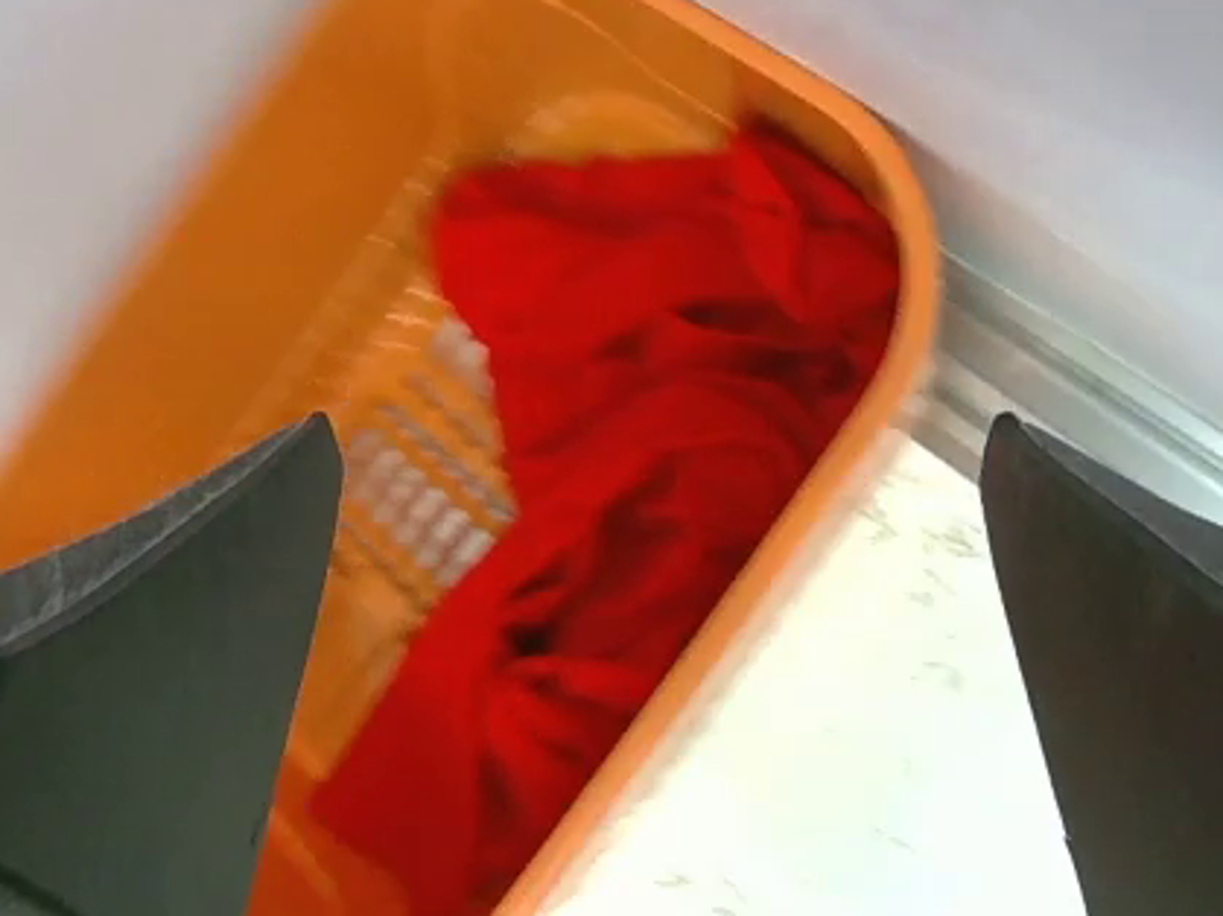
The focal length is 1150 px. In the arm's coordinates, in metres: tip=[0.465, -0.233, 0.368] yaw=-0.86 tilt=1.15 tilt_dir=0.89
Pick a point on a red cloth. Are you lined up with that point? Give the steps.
Red cloth: pixel (681, 316)
Where the gripper would land if it went straight down: (1000, 536)
Gap right in the picture ≈ -0.132 m
Gap up in the picture ≈ 0.102 m
Picture right, in the arm's axes = (cos(yaw), sin(yaw)) = (cos(-0.86), sin(-0.86)) = (0.652, -0.758)
Picture up, in the arm's axes = (-sin(yaw), cos(yaw)) = (0.758, 0.652)
Move = gap right × picture right + gap up × picture up = -0.132 × (0.652, -0.758) + 0.102 × (0.758, 0.652) = (-0.009, 0.167) m
New position = tip + move = (0.465, -0.233) + (-0.009, 0.167) = (0.456, -0.066) m
Distance to move = √((-0.009)² + 0.167²) = 0.167 m
Lined up (within 0.02 m)? 0.167 ≥ 0.02, so no
